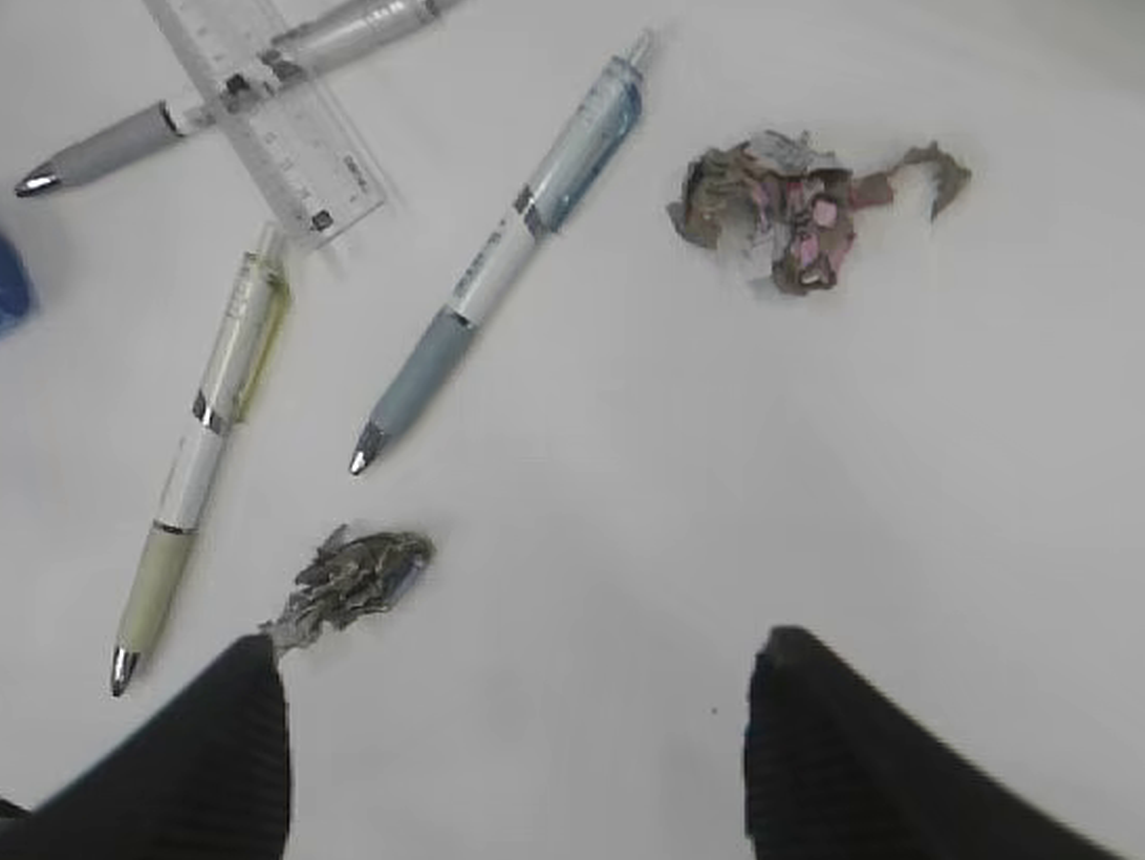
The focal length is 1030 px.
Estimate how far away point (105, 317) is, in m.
0.318
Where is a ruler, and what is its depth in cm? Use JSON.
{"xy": [288, 133], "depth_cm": 30.5}
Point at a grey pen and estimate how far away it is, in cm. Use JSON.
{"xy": [609, 112], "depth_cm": 28.5}
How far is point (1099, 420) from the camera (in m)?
0.274
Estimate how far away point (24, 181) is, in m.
0.313
